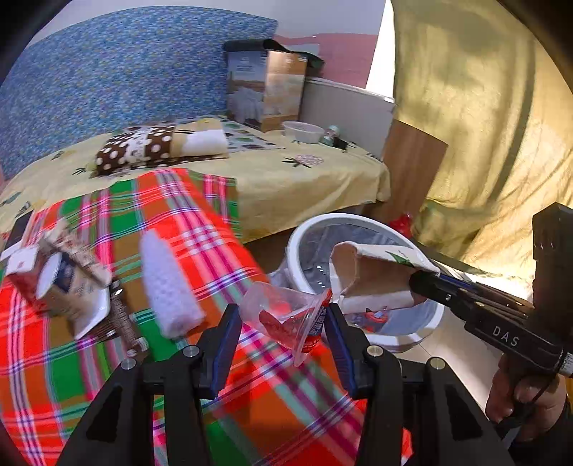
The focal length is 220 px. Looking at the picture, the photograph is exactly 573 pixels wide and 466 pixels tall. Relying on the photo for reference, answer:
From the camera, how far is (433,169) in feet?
2.58

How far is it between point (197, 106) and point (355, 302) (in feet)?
4.86

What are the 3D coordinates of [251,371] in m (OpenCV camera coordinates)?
(-0.026, 0.096, 0.159)

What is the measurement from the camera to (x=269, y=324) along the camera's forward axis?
104 millimetres

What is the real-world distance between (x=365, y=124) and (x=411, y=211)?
507mm

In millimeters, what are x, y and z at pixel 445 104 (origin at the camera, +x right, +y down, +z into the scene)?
(750, -690, 643)

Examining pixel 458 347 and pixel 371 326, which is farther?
pixel 458 347

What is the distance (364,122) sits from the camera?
3.140ft

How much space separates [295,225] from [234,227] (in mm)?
334

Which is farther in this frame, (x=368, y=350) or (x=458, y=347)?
(x=458, y=347)

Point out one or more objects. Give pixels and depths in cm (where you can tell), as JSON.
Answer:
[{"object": "white bin", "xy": [297, 247], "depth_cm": 28.6}, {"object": "plaid cloth", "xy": [179, 222], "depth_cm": 26.7}, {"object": "clear plastic cup", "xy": [283, 315]}]

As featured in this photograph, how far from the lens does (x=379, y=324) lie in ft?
1.16

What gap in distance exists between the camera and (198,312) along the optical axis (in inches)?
6.89

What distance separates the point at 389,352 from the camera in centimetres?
7.3

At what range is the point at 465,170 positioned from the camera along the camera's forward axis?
719 millimetres

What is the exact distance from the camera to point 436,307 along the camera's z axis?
24.2cm

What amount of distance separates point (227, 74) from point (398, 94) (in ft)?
3.33

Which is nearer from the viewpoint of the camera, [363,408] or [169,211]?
[363,408]
